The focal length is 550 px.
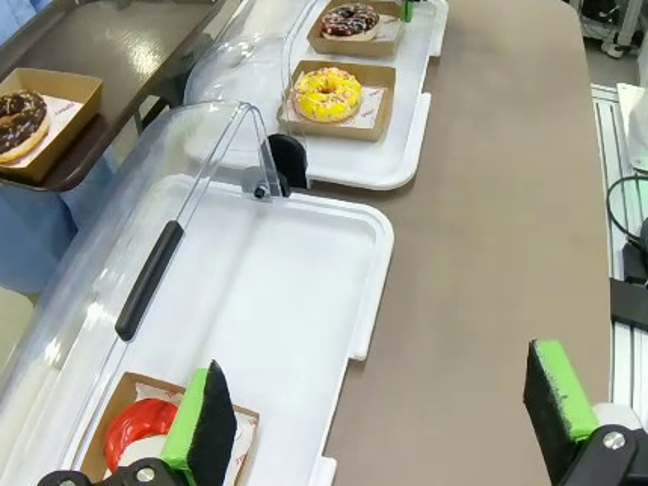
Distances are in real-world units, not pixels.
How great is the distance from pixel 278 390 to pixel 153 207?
0.213 metres

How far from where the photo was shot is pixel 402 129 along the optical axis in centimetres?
70.0

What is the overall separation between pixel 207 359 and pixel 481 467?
28.4 cm

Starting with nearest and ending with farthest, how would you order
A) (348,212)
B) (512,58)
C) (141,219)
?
(141,219), (348,212), (512,58)

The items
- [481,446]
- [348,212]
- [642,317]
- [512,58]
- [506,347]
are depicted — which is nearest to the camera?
[481,446]

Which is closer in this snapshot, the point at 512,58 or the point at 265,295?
the point at 265,295

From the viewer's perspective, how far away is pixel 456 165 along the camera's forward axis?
673 mm

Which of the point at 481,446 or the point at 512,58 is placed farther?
the point at 512,58

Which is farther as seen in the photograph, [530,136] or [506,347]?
[530,136]

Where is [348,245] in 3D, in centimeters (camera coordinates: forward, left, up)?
(60.2, -2.7, -0.3)

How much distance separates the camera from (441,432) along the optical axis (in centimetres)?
48.5

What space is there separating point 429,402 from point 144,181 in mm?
330

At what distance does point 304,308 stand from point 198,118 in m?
0.219

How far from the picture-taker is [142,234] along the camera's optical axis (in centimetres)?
42.4

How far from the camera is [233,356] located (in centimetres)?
53.3

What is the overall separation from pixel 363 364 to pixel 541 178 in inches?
13.12

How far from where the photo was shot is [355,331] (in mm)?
522

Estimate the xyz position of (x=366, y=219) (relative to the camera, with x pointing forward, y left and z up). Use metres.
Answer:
(0.602, -0.047, 0.026)

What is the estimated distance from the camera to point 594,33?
2.123 meters

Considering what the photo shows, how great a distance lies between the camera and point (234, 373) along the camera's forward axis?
52.3 centimetres

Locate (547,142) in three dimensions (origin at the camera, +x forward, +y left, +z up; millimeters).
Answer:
(690, -303, 133)

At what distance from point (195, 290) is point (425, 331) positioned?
247 millimetres

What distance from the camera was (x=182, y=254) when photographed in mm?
608
